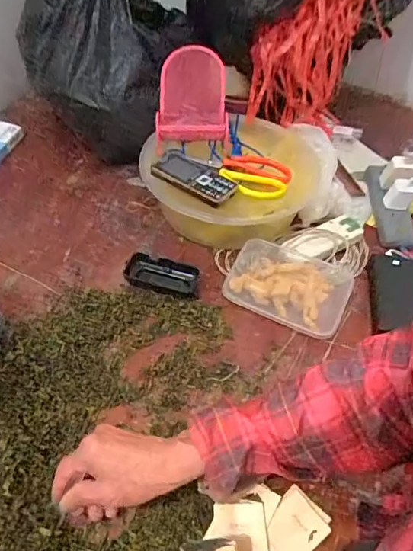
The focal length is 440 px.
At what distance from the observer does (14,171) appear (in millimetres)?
812

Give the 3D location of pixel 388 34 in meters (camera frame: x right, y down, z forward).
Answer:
(0.315, -0.412, 0.836)

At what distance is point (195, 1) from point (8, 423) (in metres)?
0.979

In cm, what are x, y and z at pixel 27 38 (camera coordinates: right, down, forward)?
(-32.0, -41.4, 82.0)

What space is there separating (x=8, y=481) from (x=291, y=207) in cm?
50.8

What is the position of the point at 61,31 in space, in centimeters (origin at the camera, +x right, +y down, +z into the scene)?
(-24.4, -40.0, 77.4)

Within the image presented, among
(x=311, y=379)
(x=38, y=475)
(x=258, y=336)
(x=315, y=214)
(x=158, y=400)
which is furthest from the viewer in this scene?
(x=315, y=214)

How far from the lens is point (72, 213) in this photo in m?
0.750

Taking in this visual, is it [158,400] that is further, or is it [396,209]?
[396,209]

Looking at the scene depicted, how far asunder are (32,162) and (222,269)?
428mm

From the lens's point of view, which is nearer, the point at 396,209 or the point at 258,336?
the point at 258,336

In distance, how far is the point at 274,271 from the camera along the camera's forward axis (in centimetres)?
66.1

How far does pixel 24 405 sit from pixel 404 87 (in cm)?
95.3

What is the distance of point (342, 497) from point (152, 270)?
40.0 cm

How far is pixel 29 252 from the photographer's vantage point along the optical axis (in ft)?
2.259

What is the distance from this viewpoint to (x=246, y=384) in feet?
1.850

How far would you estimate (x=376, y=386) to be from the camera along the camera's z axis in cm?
35.7

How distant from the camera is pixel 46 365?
1.753ft

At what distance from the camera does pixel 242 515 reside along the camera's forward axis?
1.427ft

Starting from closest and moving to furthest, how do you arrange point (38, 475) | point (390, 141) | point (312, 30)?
point (38, 475) < point (312, 30) < point (390, 141)

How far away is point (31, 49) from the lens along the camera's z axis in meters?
0.811

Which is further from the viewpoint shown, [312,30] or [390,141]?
[390,141]

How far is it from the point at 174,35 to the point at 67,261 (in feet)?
1.483
